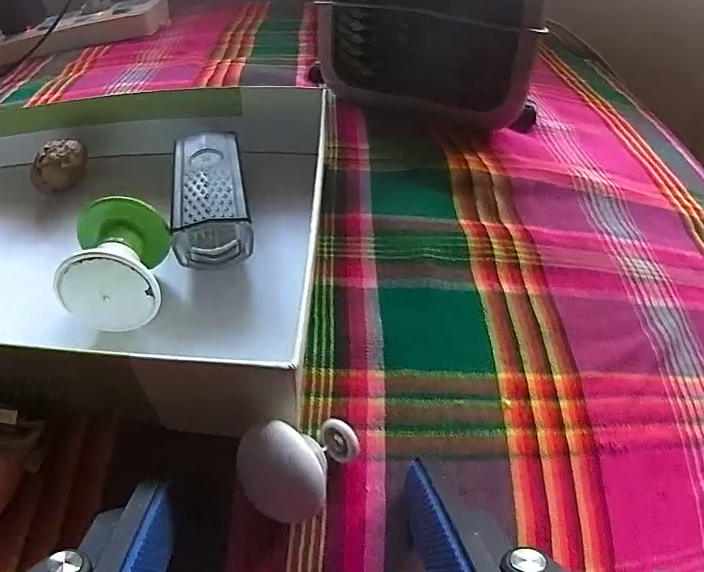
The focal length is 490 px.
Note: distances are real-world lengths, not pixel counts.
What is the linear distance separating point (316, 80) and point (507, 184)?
0.145m

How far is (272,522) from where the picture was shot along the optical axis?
0.112m

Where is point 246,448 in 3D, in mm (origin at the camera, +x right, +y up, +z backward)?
(-24, -38, -108)

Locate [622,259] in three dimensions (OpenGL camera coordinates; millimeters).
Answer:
(122, 15, -198)

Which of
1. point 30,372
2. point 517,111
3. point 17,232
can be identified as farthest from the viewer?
point 517,111

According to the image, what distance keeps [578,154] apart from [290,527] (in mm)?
254

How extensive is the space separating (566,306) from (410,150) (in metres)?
0.111

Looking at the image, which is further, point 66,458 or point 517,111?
point 517,111

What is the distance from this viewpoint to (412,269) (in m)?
0.179

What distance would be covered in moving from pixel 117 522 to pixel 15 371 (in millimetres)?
52

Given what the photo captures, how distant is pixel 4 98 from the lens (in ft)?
0.981

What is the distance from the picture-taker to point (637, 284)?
18.7cm

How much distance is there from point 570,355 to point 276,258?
4.28 inches

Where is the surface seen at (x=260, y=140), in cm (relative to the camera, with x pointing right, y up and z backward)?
(-4.1, 6.8, -21.8)

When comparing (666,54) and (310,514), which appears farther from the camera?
(666,54)

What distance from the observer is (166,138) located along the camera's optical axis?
0.216 metres

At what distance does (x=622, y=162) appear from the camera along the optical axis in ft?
0.879

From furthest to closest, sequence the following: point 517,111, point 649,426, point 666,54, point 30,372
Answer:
point 666,54 > point 517,111 > point 649,426 > point 30,372

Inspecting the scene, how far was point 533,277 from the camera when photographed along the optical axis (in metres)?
0.183

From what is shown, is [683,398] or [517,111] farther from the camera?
[517,111]

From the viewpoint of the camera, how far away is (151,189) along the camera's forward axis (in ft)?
0.660

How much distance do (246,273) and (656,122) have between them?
365 millimetres

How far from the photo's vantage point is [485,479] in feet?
0.409
